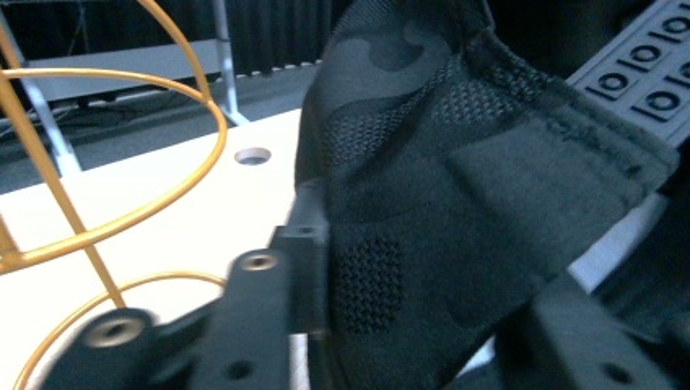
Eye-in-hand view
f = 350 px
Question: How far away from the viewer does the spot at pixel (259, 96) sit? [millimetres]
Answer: around 2174 millimetres

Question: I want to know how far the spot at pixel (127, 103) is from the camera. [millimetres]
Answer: around 1940 millimetres

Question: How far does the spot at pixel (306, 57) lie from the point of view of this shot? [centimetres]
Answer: around 258.0 centimetres

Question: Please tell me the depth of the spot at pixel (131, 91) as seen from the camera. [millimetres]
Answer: around 1969 millimetres

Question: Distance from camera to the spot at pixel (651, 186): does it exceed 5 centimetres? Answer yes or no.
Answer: yes

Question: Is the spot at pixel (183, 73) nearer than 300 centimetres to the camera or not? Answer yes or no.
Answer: yes

